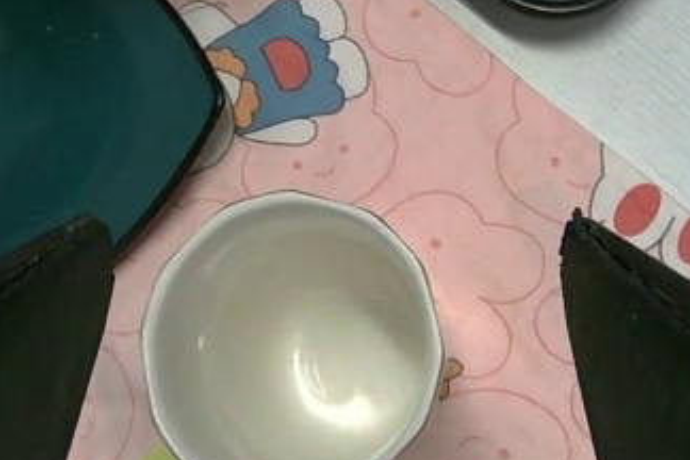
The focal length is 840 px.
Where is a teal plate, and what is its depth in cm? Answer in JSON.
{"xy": [13, 88], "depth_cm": 36.9}
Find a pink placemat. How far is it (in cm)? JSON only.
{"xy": [416, 130], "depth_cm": 35.1}
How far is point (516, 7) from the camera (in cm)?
34.0
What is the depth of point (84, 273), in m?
0.133
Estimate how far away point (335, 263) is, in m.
0.276
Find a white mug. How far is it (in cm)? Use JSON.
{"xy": [292, 333], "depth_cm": 31.4}
